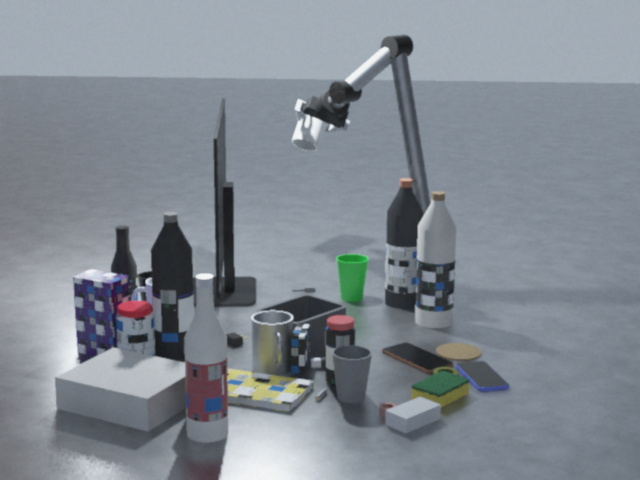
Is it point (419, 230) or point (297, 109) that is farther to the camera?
point (297, 109)

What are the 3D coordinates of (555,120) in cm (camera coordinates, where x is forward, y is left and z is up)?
(549.0, -112.0, 56.8)

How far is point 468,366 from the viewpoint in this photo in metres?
2.420

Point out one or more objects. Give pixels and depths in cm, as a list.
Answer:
- bottle [206, 369]: 204.1 cm
- mug [308, 133]: 309.2 cm

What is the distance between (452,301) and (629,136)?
270.2 centimetres

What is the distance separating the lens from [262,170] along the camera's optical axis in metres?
4.345

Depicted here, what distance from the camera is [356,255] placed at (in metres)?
2.887

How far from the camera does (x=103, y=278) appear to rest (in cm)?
244.9

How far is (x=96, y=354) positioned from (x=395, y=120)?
125.94 inches

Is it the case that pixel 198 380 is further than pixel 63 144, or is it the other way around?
pixel 63 144

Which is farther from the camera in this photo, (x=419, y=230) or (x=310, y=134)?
(x=310, y=134)

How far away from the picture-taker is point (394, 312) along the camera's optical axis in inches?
109.30

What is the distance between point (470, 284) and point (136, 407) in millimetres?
1155

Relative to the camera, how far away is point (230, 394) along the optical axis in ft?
7.380

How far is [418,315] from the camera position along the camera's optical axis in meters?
2.688

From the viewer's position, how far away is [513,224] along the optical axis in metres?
3.593

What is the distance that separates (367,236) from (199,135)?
178.9 cm

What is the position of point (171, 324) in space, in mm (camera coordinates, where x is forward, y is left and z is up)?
(2447, 315, -179)
